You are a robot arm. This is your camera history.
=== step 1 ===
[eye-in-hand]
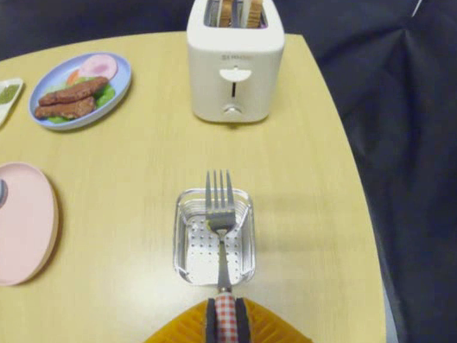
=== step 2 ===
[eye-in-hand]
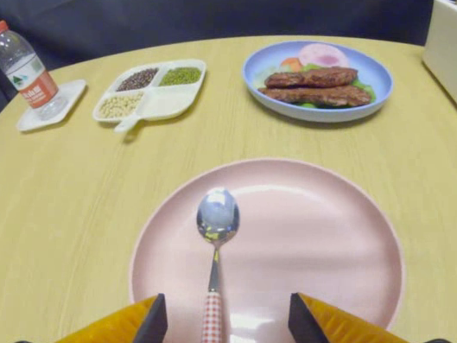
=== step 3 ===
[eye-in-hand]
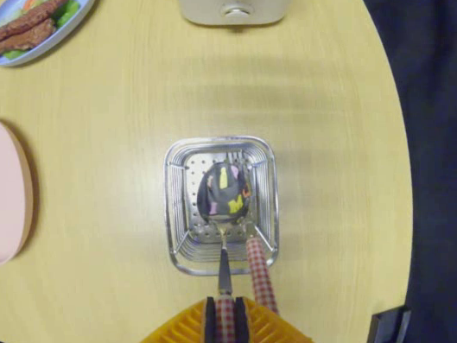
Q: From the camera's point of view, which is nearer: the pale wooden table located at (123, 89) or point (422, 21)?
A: Looks like the pale wooden table located at (123, 89).
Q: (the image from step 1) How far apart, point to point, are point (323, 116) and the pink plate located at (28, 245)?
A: I'd say 534 mm.
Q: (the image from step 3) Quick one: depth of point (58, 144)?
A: It's 281 mm away.
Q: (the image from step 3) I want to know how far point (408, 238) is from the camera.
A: 292 mm, roughly.
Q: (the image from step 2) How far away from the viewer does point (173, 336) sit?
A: The depth is 165 mm.
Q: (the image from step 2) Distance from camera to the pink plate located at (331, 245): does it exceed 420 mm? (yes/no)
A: no
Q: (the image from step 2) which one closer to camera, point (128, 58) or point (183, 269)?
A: point (183, 269)
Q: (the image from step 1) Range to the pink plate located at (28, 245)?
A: 309 mm or so.
